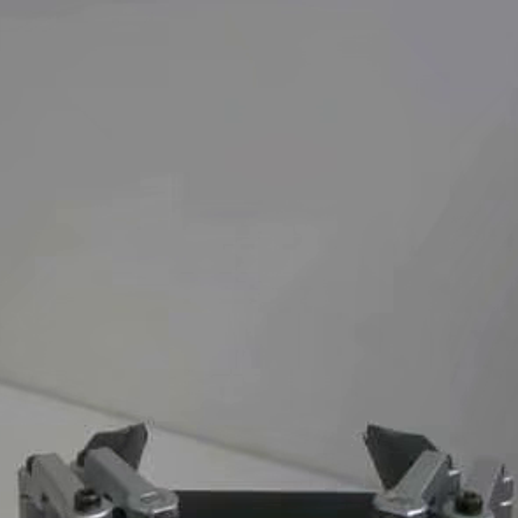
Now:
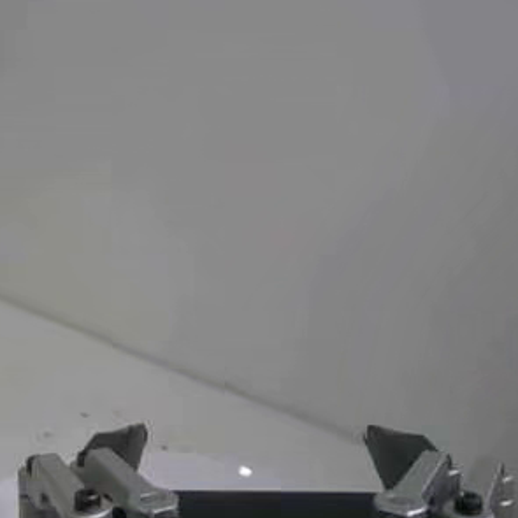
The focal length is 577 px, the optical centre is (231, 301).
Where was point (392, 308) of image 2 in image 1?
[416, 354]
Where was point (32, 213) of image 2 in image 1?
[40, 298]
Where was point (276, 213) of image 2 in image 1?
[286, 272]
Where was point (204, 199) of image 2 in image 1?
[211, 265]
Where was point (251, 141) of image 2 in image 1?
[253, 203]
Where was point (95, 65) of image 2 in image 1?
[90, 147]
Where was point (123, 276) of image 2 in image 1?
[138, 351]
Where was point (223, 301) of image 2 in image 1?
[242, 365]
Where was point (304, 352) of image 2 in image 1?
[331, 409]
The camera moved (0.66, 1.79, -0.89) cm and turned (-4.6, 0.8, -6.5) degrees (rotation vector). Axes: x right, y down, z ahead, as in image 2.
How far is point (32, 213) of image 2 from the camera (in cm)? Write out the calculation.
Match in image 1: (40, 298)
Lens distortion: small
With the camera's turn undone = (40, 298) rotated by (4.6, -0.8, 6.5) degrees = (34, 229)
Disparity in y = 229 - 213 = 16 px
Pixels from centre = 229 - 301 = -72 px
Depth = (focal length * move down - pixels from centre * move ahead) / disparity = (577 * 1.79 - (-72) * (-0.89)) / 16 = (1032.83 - 64.08) / 16 = 968.75 / 16 = 60.5 cm
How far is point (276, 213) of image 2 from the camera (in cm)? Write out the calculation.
Match in image 1: (286, 272)
Lens distortion: small
With the camera's turn undone = (286, 272) rotated by (4.6, -0.8, 6.5) degrees = (284, 231)
Disparity in y = 231 - 213 = 18 px
Pixels from centre = 231 - 301 = -70 px
Depth = (focal length * move down - pixels from centre * move ahead) / disparity = (577 * 1.79 - (-70) * (-0.89)) / 18 = (1032.83 - 62.3) / 18 = 970.53 / 18 = 53.9 cm
